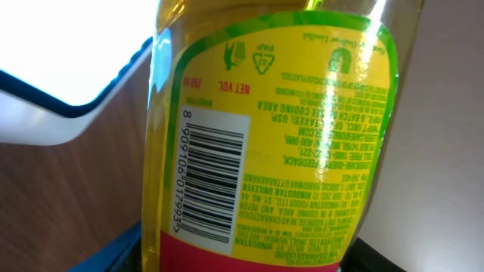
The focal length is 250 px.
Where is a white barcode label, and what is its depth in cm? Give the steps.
Position in the image: (212, 129)
Opposite edges: (196, 245), (215, 111)
Apparent span = √((215 - 196)² + (245 - 111)²) = 135 px
Real span ≈ 3.2 cm
Depth = focal length · real span / apparent span = 250 · 3.2 / 135 = 5.9 cm
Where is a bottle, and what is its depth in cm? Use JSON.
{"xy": [276, 78], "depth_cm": 5.1}
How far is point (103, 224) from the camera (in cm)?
31.4
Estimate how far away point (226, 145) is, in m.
0.05
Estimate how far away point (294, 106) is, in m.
0.05
